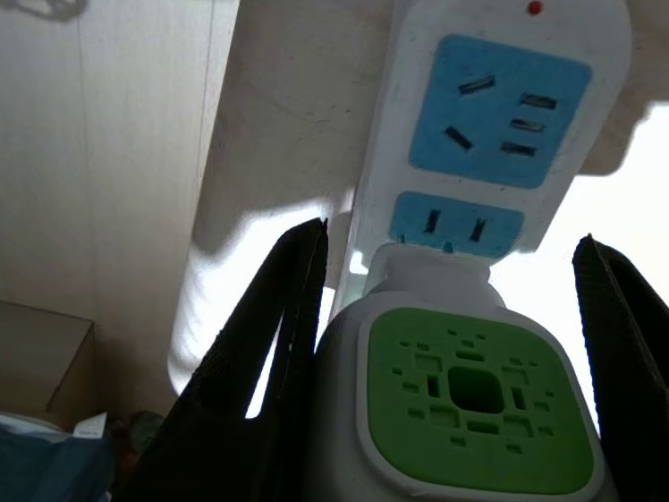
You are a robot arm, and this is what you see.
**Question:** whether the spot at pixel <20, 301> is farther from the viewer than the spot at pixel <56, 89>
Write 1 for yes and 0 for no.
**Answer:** 1

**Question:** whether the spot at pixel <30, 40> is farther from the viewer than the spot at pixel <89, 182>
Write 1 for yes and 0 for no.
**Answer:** 0

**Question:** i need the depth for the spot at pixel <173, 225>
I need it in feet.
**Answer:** 4.2 feet.

